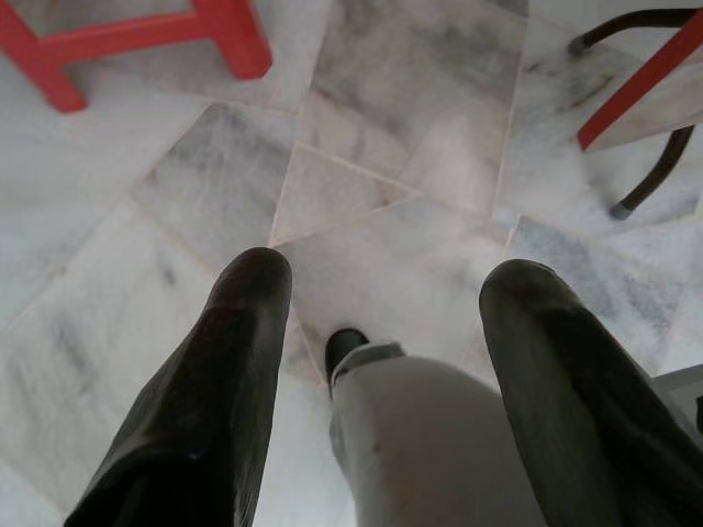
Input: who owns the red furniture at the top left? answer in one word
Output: unknown
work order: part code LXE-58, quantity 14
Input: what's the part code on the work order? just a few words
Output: it's LXE-58
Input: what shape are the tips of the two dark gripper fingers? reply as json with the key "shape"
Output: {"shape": "rounded"}
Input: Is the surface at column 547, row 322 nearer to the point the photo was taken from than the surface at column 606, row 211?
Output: yes
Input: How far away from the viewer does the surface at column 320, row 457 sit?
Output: about 0.621 meters
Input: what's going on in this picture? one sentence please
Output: it's a view looking down past two dark gripper fingers at a marble-look tiled floor, with someone's leg in light trousers and a dark shoe below, and parts of red furniture near the top.
